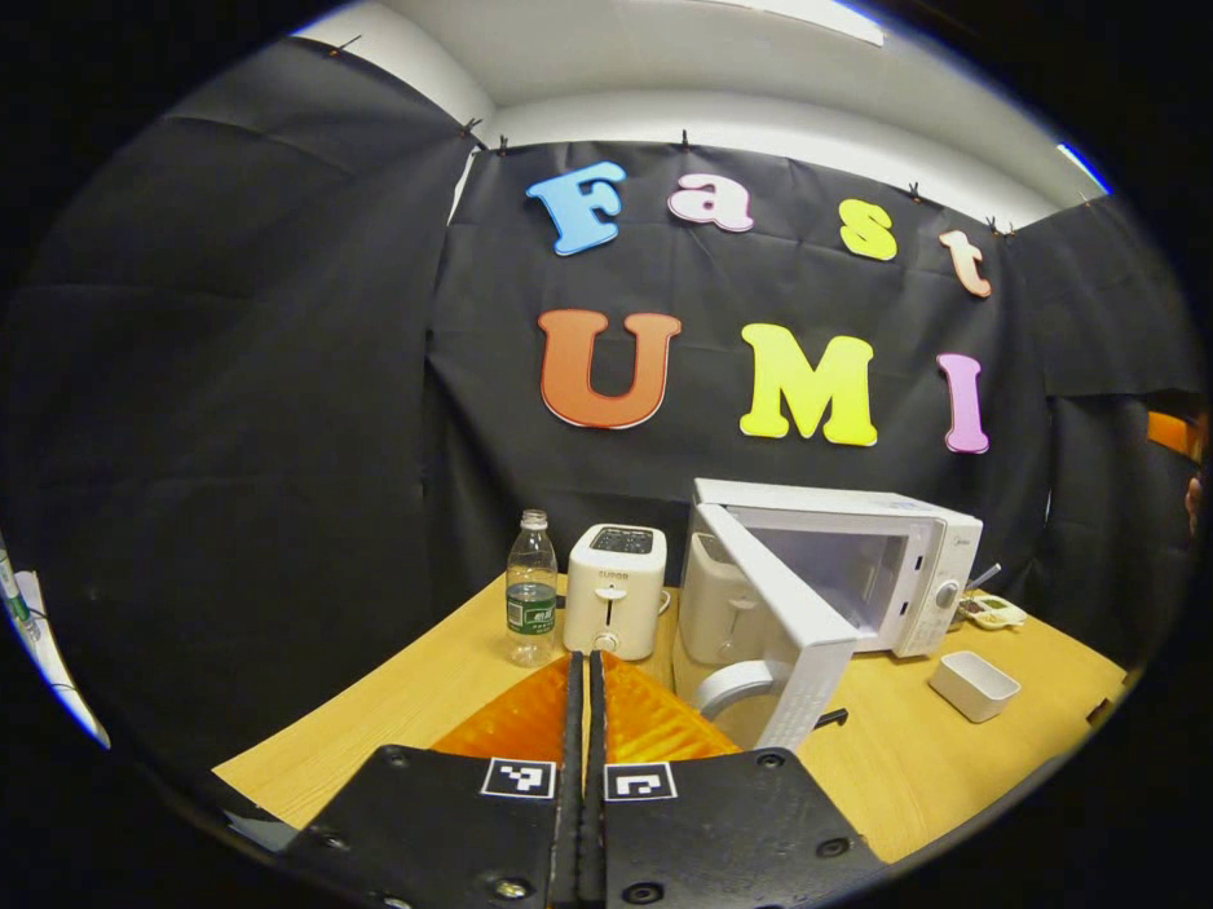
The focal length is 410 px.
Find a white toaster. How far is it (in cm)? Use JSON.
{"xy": [617, 557], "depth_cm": 47.1}
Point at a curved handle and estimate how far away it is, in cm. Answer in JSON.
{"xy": [744, 680], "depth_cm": 15.7}
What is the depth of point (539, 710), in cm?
9.8
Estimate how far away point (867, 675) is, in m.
0.399
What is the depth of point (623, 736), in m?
0.084
